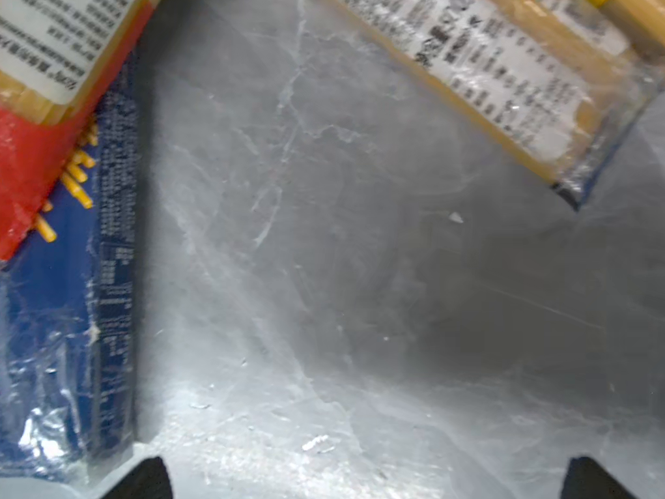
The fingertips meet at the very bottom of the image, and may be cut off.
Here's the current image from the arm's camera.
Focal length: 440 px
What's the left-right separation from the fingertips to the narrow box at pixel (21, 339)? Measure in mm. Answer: 125 mm left
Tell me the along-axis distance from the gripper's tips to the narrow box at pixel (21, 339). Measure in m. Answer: 0.067 m
